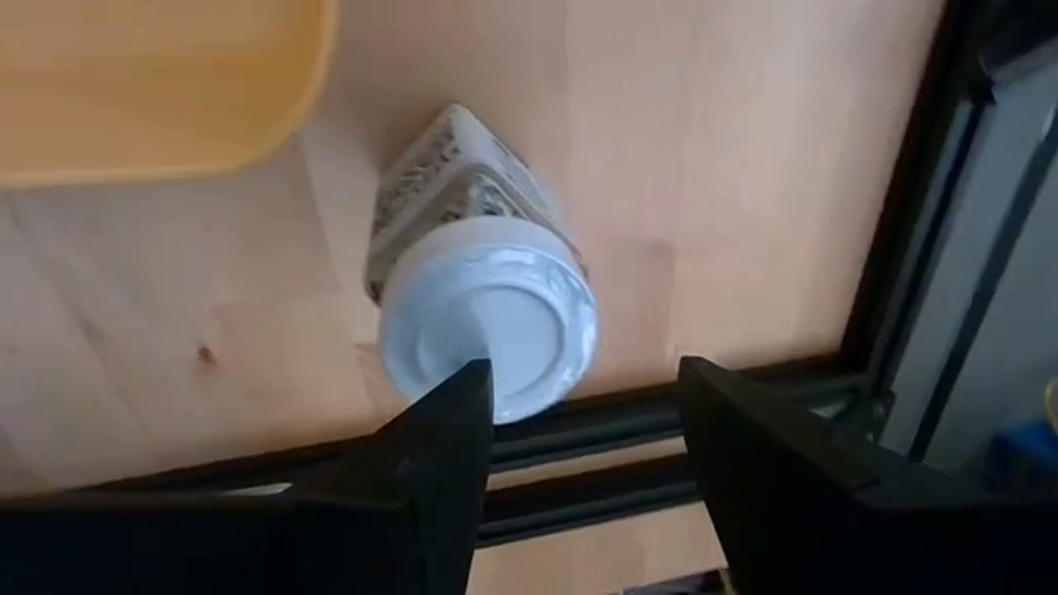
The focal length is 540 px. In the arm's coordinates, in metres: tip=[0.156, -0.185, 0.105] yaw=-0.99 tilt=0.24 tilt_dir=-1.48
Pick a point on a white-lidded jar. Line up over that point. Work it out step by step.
White-lidded jar: at (475, 281)
Going straight down, the gripper lands at: (561, 350)
Offset right in the picture: about -0.018 m
Offset up in the picture: about 0.019 m
Picture right, in the arm's axes = (cos(yaw), sin(yaw)) = (cos(-0.99), sin(-0.99)) = (0.549, -0.836)
Picture up, in the arm's axes = (-sin(yaw), cos(yaw)) = (0.836, 0.549)
Move = offset right * picture right + offset up * picture up = -0.018 * (0.549, -0.836) + 0.019 * (0.836, 0.549) = (0.006, 0.025) m
New position = tip + move = (0.156, -0.185) + (0.006, 0.025) = (0.162, -0.160) m
Length of the move = sqrt(0.006^2 + 0.025^2) = 0.026 m
Lined up before moving (within 0.02 m)? 0.026 >= 0.02, so no
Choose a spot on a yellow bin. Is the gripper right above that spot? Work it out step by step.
Yellow bin: at (159, 88)
Going straight down, the gripper lands at: (561, 350)
Offset right in the picture: about -0.099 m
Offset up in the picture: about 0.050 m
Picture right, in the arm's axes = (cos(yaw), sin(yaw)) = (cos(-0.99), sin(-0.99)) = (0.549, -0.836)
Picture up, in the arm's axes = (-sin(yaw), cos(yaw)) = (0.836, 0.549)
Move = offset right * picture right + offset up * picture up = -0.099 * (0.549, -0.836) + 0.050 * (0.836, 0.549) = (-0.013, 0.110) m
New position = tip + move = (0.156, -0.185) + (-0.013, 0.110) = (0.143, -0.075) m
Length of the move = sqrt((-0.013)^2 + 0.110^2) = 0.111 m
Lined up (within 0.02 m)? 0.111 >= 0.02, so no
